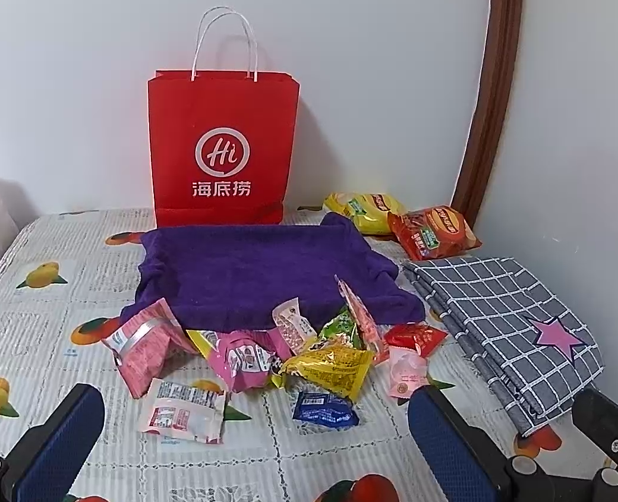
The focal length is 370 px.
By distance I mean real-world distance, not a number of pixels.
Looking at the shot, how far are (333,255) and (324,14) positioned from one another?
1.462 feet

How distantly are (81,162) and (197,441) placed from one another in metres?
0.570

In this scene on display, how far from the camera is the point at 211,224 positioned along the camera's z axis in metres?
0.618

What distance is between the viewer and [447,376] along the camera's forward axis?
415 mm

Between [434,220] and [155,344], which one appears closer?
[155,344]

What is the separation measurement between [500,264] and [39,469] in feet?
2.362

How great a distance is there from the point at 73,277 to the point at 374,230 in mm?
535

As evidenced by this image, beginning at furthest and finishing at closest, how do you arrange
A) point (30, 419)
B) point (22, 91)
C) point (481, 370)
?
point (22, 91) → point (481, 370) → point (30, 419)

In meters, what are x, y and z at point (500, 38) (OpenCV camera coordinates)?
(0.444, -0.479, 0.634)

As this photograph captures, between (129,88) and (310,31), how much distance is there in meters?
0.342

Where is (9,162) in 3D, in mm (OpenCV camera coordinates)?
(-581, -196, 529)

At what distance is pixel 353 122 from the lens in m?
0.710

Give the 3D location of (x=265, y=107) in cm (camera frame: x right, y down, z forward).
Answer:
(-6.1, -21.8, 52.1)

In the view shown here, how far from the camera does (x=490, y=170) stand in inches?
31.15

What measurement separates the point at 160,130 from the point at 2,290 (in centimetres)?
34.8

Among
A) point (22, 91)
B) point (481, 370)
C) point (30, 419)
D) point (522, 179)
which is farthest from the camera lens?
point (522, 179)

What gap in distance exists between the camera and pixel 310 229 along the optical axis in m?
0.622

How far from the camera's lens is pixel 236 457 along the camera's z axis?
0.283 meters

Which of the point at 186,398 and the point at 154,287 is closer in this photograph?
the point at 186,398

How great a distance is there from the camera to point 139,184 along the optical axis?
65.2cm

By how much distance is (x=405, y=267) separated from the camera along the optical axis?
0.591m

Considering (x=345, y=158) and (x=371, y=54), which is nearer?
(x=371, y=54)

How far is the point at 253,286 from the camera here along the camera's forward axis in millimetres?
506
